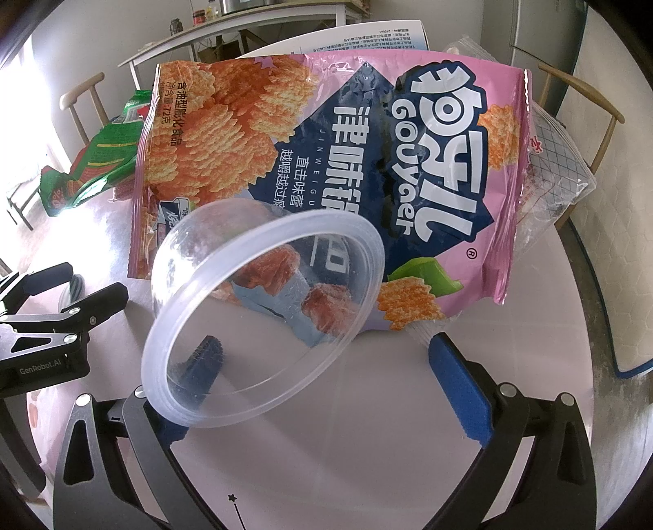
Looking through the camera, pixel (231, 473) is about 3.5 inches away.
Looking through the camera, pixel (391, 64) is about 4.0 inches away.
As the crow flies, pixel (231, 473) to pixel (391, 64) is 9.3 inches.
